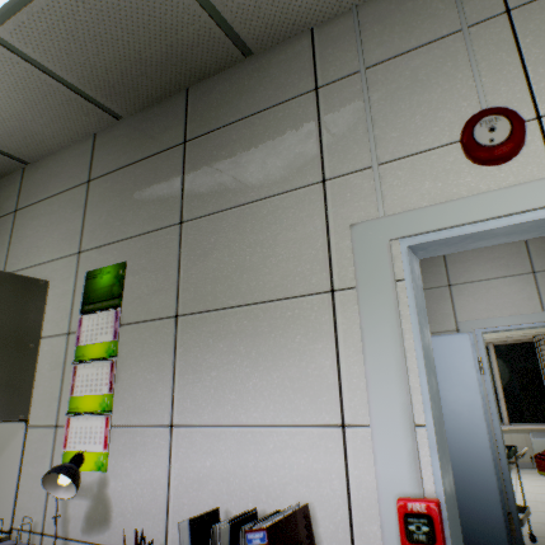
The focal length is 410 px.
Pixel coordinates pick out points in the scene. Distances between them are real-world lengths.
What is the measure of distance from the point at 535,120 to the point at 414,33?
0.66 meters

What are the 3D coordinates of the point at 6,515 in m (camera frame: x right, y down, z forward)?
(-1.39, 1.27, 2.30)

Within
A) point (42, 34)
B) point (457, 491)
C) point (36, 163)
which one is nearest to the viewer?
point (42, 34)

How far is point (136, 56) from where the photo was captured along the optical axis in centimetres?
213

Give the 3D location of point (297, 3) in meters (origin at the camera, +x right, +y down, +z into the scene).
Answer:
(0.12, -1.27, 1.83)

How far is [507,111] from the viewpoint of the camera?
1.33 metres

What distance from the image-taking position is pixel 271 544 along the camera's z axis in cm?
122

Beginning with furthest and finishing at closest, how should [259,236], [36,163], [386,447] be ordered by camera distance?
[36,163] → [259,236] → [386,447]

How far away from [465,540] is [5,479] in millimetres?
3717

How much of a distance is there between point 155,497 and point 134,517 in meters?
0.15

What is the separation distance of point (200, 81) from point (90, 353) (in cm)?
163

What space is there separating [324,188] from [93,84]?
5.13 feet

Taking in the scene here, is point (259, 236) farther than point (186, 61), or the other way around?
point (186, 61)

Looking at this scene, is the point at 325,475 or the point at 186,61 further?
the point at 186,61

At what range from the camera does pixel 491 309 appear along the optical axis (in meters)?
4.11

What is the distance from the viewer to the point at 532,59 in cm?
138

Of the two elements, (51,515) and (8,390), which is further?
(8,390)

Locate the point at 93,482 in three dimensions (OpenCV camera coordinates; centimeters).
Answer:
(-84, 99, 203)

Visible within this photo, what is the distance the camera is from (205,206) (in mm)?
2070

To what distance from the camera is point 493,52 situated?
1.46 metres

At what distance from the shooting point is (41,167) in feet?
9.97

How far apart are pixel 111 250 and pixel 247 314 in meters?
1.05

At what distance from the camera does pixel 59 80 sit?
7.60ft
